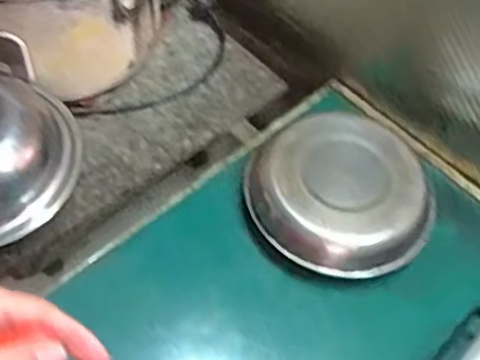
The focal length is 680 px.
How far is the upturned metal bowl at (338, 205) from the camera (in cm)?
75.0
